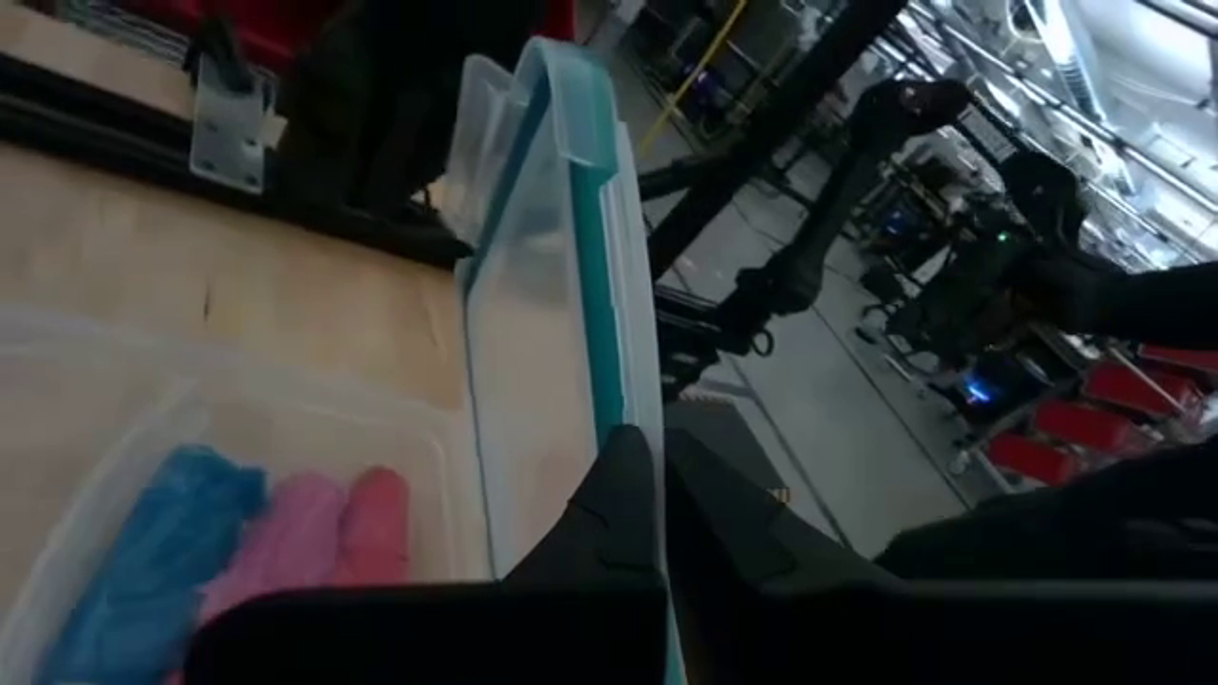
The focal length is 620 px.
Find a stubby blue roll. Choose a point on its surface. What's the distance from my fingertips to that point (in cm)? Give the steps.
Where the fingertips would meet: pixel (670, 456), depth ≈ 11.0 cm
Stubby blue roll: pixel (120, 647), depth ≈ 24.4 cm
Ahead = object depth - fingertip depth = 24.4 - 11.0 = 13.4 cm
Right of the fingertips ≈ -20.7 cm
Down from the fingertips ≈ 10.1 cm
Straight-line distance = √(ahead² + right² + down²) = √(13.4² + (-20.7)² + 10.1²) = 26.6 cm
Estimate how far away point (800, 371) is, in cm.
341.3
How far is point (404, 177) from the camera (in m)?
0.29
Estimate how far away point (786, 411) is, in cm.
292.1
